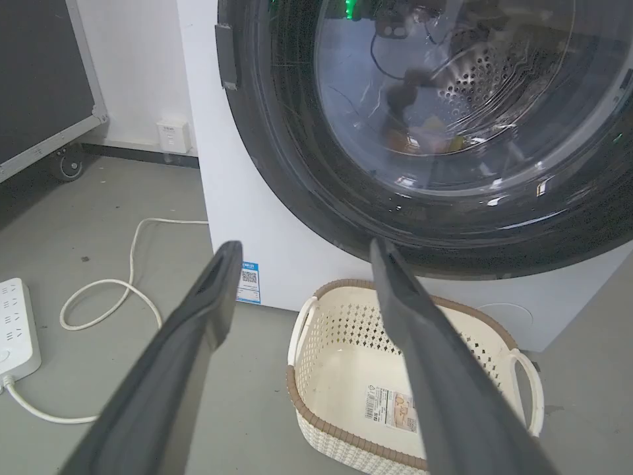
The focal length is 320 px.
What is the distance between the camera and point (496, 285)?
0.51 metres

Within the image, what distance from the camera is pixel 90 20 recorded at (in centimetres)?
87.5

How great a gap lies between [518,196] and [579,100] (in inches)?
4.64

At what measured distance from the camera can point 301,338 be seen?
0.47 meters

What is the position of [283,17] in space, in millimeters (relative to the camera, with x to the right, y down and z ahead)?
(-34, -227, 323)

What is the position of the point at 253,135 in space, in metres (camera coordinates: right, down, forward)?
(-0.076, -0.123, 0.387)

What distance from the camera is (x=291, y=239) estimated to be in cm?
52.0

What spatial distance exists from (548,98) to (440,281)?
0.941 ft

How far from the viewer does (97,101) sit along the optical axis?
1.01 metres

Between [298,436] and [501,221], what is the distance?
420 millimetres

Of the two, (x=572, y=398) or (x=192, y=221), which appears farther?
(x=192, y=221)

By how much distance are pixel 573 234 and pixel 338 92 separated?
32.4 centimetres

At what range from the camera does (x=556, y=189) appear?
14.46 inches

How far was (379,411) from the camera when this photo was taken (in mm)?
522

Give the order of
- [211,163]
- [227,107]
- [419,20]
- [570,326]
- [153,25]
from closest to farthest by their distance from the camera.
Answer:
[419,20] → [227,107] → [211,163] → [570,326] → [153,25]

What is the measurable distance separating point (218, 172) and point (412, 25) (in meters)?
0.31

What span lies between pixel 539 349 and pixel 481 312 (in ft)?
0.66

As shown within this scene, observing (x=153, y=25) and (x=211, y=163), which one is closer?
(x=211, y=163)

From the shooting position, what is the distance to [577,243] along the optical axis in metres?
0.37

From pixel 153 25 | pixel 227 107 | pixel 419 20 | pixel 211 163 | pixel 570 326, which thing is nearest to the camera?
pixel 419 20

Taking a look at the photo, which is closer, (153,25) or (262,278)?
(262,278)

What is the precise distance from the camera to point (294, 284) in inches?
22.97

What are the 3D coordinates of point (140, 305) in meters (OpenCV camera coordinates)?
(-0.365, 0.141, 0.663)
